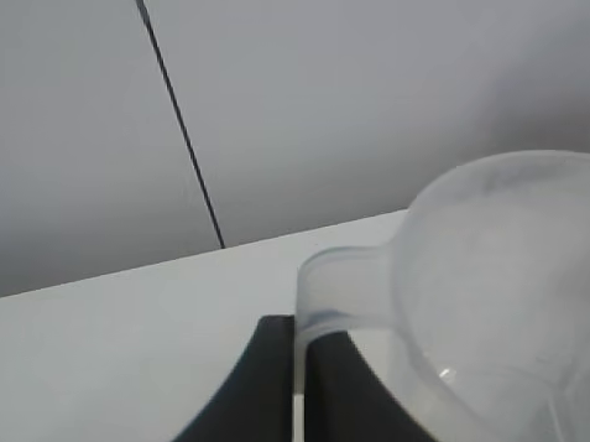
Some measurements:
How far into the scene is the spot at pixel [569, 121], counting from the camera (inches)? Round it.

20 in

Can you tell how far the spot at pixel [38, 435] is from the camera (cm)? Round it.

36 cm

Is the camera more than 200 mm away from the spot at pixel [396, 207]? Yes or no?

yes

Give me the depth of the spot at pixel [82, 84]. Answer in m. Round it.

0.43 m

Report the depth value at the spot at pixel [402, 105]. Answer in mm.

469 mm

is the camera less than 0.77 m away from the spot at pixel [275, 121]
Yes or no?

yes

